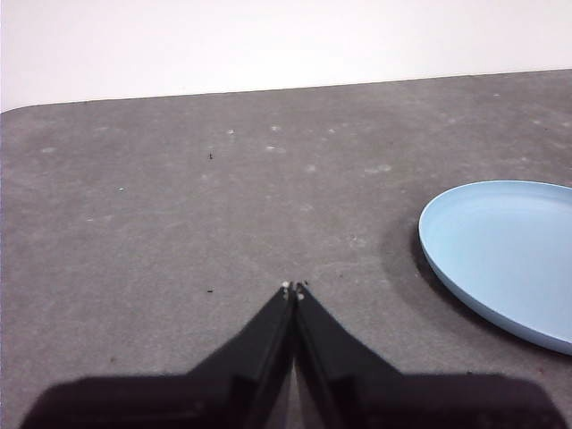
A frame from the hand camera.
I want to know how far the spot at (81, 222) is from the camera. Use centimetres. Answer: Looks like 38.3 centimetres.
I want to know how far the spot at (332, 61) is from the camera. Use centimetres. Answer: Looks like 75.1 centimetres.
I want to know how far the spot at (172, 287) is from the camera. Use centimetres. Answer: Looks like 30.6 centimetres.
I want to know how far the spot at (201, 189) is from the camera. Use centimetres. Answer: Looks like 43.7 centimetres.
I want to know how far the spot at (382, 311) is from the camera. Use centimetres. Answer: Looks like 28.3 centimetres.
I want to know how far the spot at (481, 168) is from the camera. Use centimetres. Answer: Looks like 47.1 centimetres.
